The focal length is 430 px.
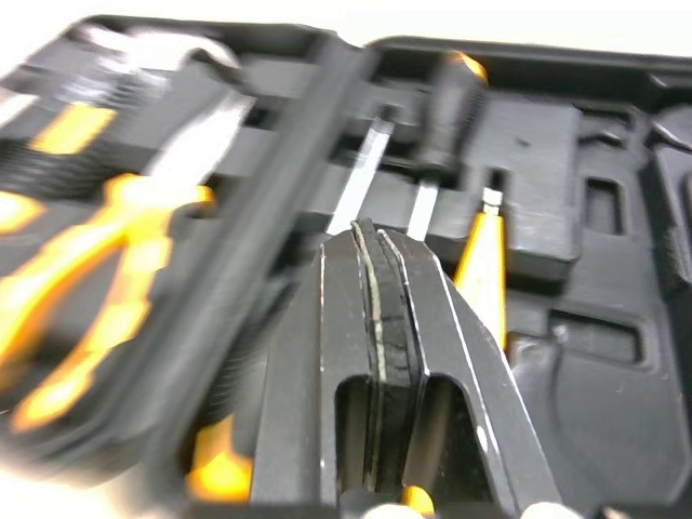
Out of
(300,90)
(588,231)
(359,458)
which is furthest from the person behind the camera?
(300,90)

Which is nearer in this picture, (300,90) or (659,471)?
(659,471)

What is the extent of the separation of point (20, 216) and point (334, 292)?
0.506 ft

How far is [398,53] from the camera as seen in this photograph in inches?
8.22

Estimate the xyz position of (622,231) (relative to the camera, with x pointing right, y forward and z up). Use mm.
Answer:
(100, 153, 10)

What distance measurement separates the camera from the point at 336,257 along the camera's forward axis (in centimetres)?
7.3

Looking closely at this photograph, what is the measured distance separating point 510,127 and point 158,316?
6.18 inches

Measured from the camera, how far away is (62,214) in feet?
0.521

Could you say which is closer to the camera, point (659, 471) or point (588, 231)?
point (659, 471)

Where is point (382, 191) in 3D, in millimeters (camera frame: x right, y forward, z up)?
(13, 162, 25)

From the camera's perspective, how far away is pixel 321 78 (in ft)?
0.653

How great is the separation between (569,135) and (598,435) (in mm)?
120

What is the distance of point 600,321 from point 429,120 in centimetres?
10.0

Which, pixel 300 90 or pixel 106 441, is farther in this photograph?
pixel 300 90

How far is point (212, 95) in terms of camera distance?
0.198 m

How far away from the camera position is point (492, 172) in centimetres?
16.7

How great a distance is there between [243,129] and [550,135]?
13.0 cm

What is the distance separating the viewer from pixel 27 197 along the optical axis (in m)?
0.166

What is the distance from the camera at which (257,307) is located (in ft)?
0.442

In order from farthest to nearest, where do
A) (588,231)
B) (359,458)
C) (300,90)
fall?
(300,90), (588,231), (359,458)

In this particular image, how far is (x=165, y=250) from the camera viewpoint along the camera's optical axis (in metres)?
0.145

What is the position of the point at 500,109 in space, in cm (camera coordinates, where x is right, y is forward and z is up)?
(6.9, 19.2, 6.7)

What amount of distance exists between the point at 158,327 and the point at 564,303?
0.421 ft
